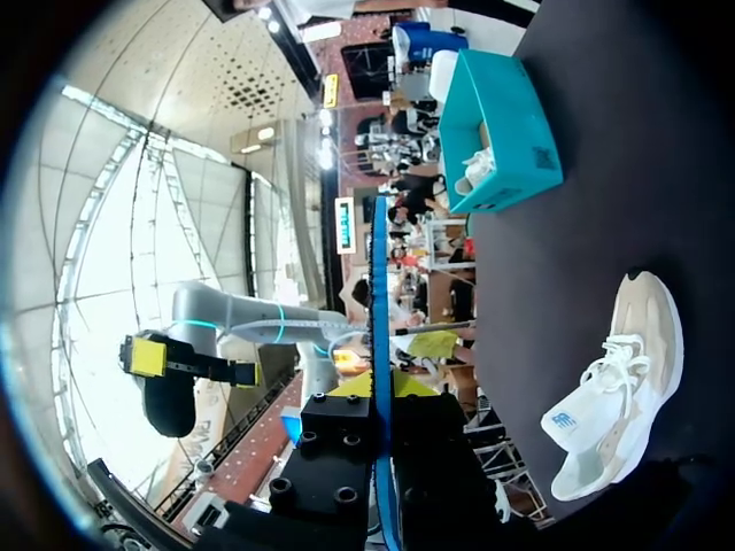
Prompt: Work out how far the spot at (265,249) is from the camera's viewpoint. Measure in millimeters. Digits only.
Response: 5672

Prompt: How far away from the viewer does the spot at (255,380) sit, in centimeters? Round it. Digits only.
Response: 18

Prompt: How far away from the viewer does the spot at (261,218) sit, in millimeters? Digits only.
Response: 5503

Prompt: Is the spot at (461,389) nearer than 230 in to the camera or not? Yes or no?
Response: Yes

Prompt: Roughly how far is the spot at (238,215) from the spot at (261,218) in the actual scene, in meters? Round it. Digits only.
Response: 0.66

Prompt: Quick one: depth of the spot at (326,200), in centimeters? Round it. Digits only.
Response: 656

